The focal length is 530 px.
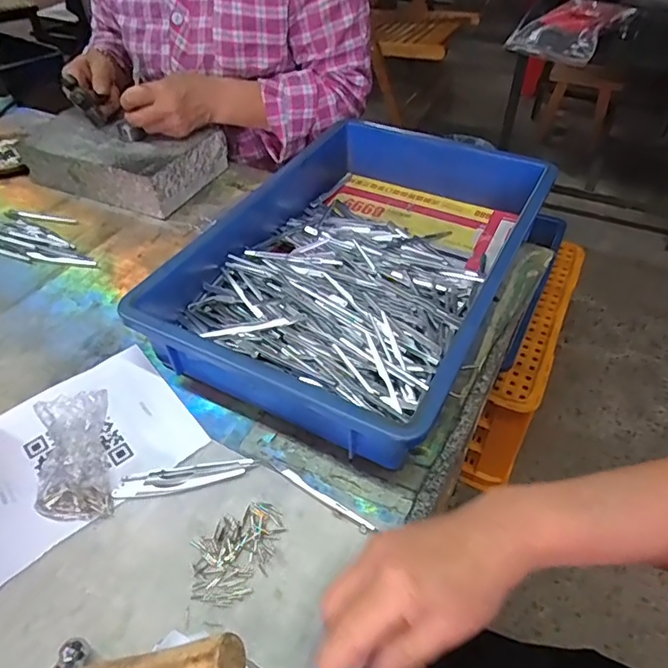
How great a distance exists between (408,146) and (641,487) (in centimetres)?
49.9

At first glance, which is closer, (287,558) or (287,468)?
(287,558)

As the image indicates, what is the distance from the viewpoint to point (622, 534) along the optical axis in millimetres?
292

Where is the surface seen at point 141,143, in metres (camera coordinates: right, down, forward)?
(-0.248, -0.245, 0.688)

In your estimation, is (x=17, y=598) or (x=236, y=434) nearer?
(x=17, y=598)

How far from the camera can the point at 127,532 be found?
40.0 centimetres

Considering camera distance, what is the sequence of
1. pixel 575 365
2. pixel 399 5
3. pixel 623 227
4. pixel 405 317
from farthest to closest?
1. pixel 399 5
2. pixel 623 227
3. pixel 575 365
4. pixel 405 317

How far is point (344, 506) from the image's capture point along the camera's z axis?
0.412m

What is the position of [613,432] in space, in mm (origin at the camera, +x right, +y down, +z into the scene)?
(552, 195, 1056)

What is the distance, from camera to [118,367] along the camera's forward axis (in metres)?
0.499

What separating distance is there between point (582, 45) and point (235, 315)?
0.980 meters

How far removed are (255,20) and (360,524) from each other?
0.617m

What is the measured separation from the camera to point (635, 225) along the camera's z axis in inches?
57.90

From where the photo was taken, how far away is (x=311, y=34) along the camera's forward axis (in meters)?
0.697

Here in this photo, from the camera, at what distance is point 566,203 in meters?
1.509

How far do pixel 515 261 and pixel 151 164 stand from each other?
1.491 ft

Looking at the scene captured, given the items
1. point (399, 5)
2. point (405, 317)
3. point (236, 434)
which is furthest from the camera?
point (399, 5)

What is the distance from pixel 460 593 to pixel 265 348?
0.268 metres

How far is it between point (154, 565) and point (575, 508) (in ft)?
0.938

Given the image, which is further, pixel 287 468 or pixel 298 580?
pixel 287 468

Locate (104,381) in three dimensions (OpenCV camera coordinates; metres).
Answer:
(-0.209, 0.043, 0.486)

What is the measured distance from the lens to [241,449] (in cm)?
45.0

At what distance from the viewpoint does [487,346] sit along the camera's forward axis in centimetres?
52.9
